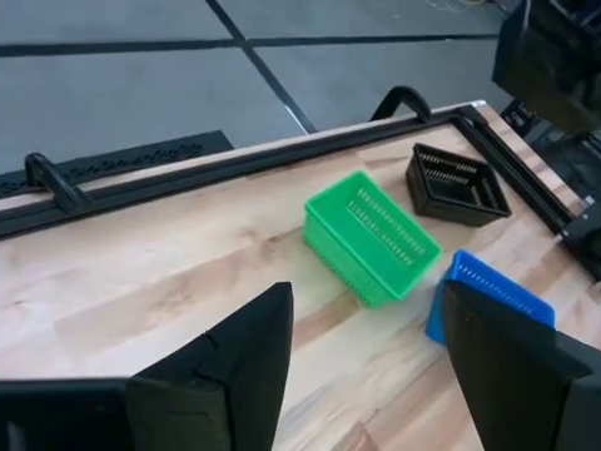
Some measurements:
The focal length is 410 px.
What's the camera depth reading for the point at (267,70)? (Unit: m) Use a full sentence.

The estimated depth of the point at (267,70) from the camera is 2.155 m.

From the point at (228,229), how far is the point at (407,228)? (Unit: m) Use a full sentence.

Taking depth into account, the point at (228,229) and the point at (407,228) are 0.225 m apart.

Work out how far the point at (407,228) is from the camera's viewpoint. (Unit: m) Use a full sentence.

In this image, the depth of the point at (407,228) is roughly 0.518 m.

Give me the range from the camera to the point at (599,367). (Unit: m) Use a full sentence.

From the viewpoint of this photo, the point at (599,367) is 0.057 m away.

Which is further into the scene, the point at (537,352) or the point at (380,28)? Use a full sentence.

Comparing how far the point at (537,352) and the point at (380,28) are from the camera, the farther is the point at (380,28).

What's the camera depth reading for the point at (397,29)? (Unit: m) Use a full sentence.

The point at (397,29) has a depth from the camera of 3.141 m.

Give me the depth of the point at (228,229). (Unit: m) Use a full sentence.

Measured from the camera, the point at (228,229) is 0.484 m away.

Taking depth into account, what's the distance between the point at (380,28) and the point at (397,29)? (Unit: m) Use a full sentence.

The real-world distance between the point at (380,28) and the point at (397,29) is approximately 0.209 m.

